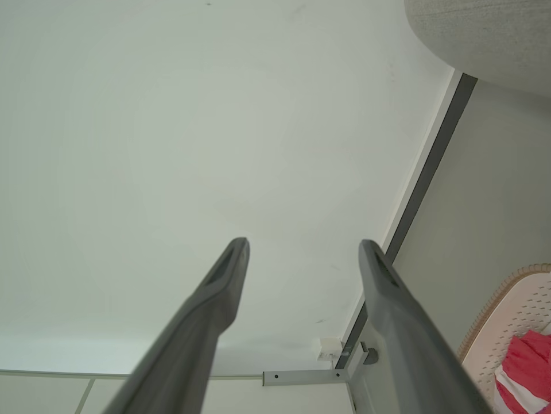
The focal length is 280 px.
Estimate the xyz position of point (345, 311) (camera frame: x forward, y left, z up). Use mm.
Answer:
(992, -255, -384)

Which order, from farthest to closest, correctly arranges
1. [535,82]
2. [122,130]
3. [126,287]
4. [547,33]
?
[126,287] → [122,130] → [535,82] → [547,33]

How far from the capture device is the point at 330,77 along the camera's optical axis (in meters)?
0.612

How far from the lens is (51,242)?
802 millimetres

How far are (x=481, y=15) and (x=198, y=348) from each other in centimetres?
31.2

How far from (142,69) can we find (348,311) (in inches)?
36.68

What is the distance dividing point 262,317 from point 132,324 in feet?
1.427

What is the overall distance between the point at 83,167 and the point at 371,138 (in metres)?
0.680

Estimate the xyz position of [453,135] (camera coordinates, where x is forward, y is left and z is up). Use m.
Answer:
(0.668, -0.444, 0.180)

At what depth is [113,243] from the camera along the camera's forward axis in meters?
0.810

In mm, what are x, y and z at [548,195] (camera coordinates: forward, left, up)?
(416, -459, 23)

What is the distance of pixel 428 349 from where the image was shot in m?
0.061

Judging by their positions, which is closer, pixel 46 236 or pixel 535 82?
pixel 535 82

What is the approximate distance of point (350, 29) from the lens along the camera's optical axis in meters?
0.568

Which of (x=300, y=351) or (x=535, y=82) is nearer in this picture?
(x=535, y=82)

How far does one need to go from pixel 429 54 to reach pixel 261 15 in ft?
1.168

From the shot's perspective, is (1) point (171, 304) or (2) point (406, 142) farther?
(1) point (171, 304)

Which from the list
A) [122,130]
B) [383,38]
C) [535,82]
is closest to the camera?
[535,82]

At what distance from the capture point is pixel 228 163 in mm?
705

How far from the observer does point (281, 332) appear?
1.038 metres

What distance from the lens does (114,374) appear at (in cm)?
103.0

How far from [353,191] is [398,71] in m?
0.296

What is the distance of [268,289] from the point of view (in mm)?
921
